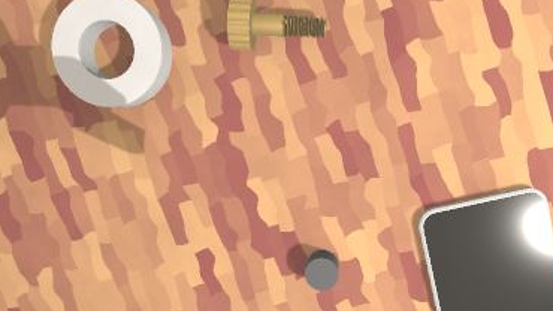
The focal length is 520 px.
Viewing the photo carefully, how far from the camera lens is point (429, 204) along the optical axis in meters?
0.305

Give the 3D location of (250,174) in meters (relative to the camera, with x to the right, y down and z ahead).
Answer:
(-0.015, 0.011, 0.316)

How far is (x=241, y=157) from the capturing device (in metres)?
0.316

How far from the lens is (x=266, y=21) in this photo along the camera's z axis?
0.942 feet

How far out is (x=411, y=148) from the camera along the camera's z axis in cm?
30.4

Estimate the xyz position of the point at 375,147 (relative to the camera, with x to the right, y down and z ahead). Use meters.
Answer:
(0.059, -0.005, 0.306)

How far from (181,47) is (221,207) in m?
0.097

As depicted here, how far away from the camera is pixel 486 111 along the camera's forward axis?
29.7cm

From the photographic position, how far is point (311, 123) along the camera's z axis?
30.9cm

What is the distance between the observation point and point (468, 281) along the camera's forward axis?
11.74 inches

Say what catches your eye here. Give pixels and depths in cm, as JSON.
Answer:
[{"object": "phone", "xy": [504, 307], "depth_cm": 29.7}, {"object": "bolt", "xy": [265, 24], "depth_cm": 28.7}, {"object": "cap", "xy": [322, 269], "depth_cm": 29.7}]

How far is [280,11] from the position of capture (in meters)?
0.306
